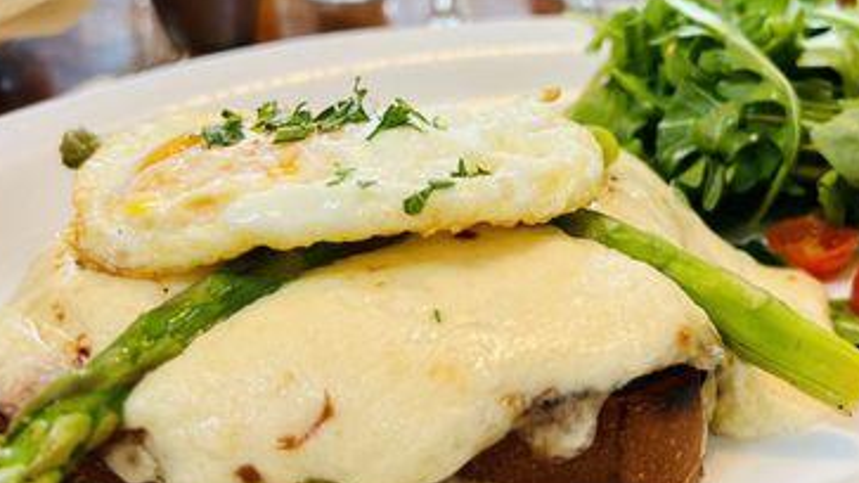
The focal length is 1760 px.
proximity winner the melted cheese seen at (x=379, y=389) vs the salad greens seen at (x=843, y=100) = the melted cheese
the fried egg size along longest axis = 3 in
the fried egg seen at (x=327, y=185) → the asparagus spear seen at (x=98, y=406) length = 2 in
